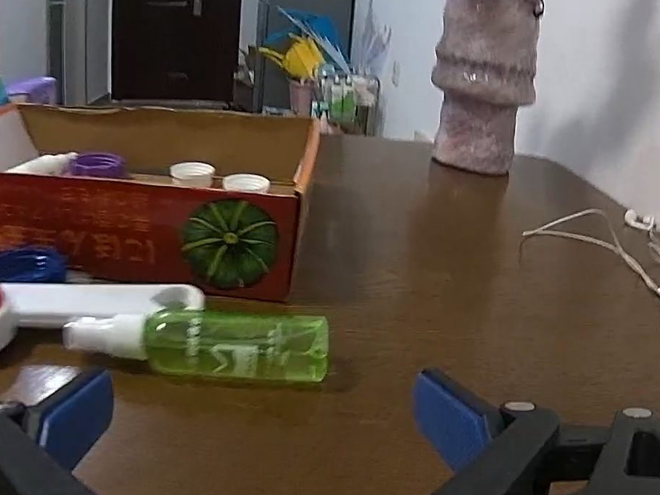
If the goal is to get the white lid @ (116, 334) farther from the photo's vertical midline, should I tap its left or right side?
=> right
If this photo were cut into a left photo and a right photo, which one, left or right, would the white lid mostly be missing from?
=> right
